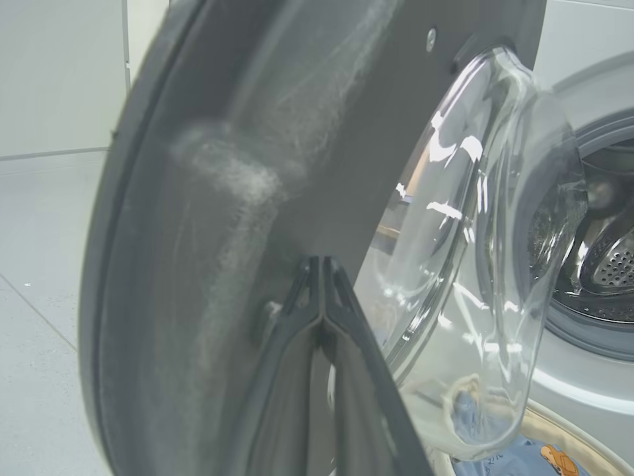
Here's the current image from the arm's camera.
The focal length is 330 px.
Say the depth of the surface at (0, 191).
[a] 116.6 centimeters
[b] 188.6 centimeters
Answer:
[a]
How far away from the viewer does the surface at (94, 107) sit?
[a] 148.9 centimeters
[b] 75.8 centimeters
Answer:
[a]
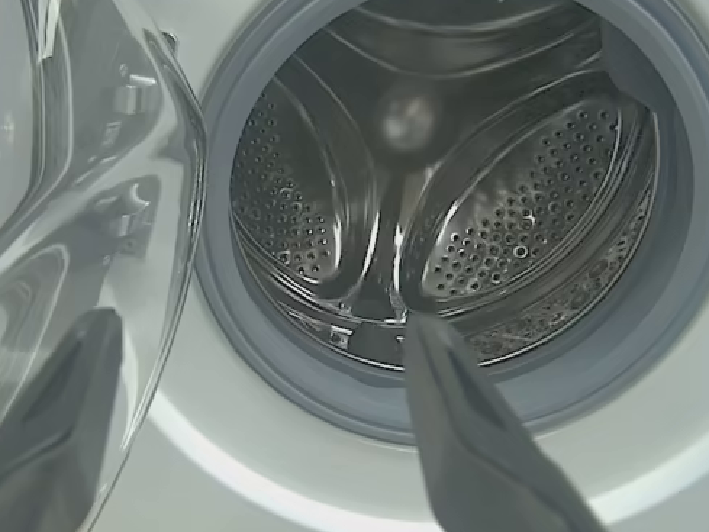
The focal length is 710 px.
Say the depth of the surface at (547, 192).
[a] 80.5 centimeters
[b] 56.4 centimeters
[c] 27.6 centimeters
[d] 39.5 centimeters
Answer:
[a]
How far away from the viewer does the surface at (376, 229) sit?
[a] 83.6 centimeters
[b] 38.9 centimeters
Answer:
[a]
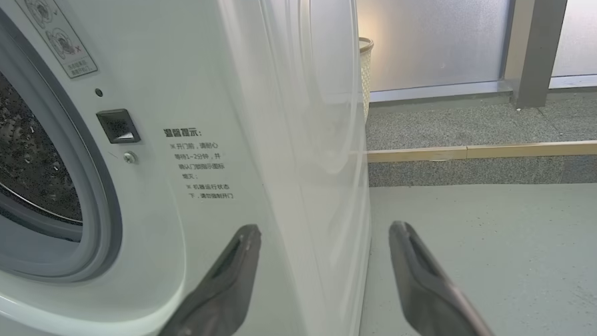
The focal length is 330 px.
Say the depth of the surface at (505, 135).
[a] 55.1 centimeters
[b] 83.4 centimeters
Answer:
[b]
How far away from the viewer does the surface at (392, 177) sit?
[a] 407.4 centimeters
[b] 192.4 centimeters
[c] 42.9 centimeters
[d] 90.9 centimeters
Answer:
[d]
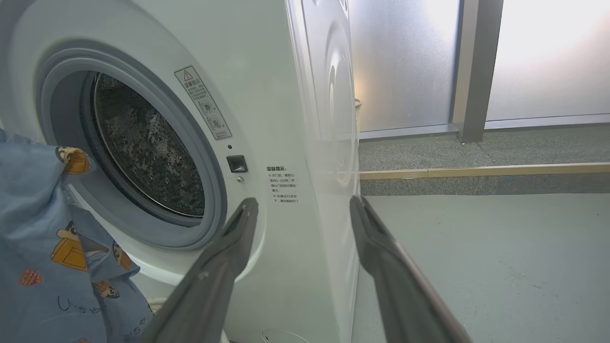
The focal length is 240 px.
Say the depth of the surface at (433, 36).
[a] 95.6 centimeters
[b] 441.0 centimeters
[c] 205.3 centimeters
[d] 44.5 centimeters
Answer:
[a]
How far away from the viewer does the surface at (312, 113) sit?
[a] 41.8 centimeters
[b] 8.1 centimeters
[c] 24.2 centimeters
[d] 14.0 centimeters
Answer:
[c]
